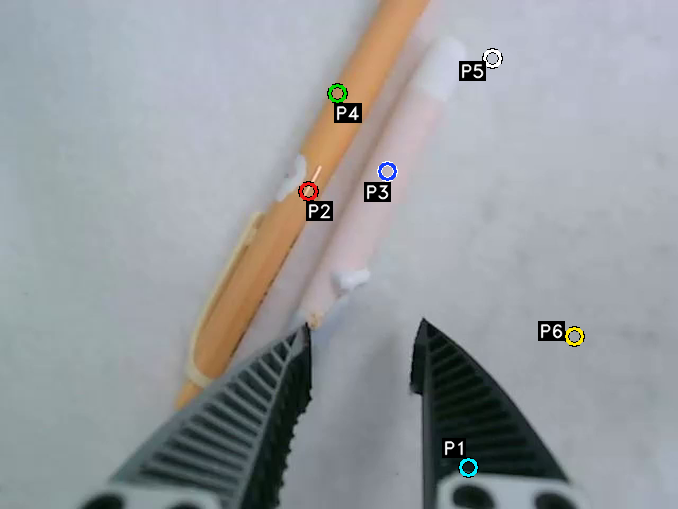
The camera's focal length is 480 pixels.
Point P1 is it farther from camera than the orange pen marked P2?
No

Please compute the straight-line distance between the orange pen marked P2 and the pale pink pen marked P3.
Approx. 23 mm

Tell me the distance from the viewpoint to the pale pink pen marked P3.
Approx. 136 mm

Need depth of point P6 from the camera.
Approx. 137 mm

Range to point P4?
Approx. 135 mm

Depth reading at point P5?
Approx. 138 mm

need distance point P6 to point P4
Approx. 96 mm

